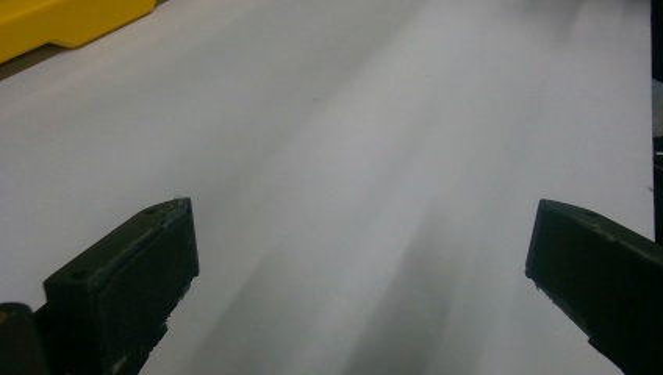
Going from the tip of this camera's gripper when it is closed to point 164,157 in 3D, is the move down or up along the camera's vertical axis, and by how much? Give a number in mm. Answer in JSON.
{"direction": "up", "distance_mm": 20}

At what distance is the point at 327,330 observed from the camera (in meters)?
0.115

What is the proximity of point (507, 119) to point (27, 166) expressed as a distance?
23.0cm

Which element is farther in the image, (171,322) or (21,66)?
(21,66)

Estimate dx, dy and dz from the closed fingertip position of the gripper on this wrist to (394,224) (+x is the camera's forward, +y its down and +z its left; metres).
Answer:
(0.030, 0.009, -0.016)

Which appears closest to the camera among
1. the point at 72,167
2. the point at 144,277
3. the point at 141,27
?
the point at 144,277

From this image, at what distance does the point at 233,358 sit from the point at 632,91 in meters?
0.285

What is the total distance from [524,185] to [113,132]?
0.633ft

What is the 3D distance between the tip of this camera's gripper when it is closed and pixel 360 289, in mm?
33

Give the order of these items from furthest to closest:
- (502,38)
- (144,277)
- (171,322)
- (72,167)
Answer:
1. (502,38)
2. (72,167)
3. (171,322)
4. (144,277)

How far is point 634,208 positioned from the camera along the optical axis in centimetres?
16.5

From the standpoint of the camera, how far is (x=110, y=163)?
140mm

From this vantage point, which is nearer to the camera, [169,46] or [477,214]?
[477,214]

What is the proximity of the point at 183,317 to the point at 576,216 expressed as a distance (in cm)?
11.4

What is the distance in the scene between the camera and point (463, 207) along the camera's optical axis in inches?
5.98

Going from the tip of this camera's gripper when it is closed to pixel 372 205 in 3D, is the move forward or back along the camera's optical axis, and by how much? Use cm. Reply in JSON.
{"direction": "forward", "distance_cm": 3.3}

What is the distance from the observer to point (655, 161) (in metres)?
0.190

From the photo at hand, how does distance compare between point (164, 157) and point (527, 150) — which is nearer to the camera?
point (164, 157)

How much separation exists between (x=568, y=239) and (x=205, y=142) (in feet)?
0.451

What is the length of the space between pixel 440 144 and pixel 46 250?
17.0 centimetres

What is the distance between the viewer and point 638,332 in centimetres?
6.0

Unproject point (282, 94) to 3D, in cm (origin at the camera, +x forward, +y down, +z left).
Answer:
(17.7, -4.8, 2.5)

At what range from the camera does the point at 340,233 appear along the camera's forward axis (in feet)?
0.446

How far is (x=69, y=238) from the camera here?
0.395ft

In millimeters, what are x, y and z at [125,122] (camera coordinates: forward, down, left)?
(153, -29, 93)

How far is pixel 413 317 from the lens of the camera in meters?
0.121

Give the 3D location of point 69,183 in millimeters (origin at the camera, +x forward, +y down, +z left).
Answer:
(132, -1, 103)
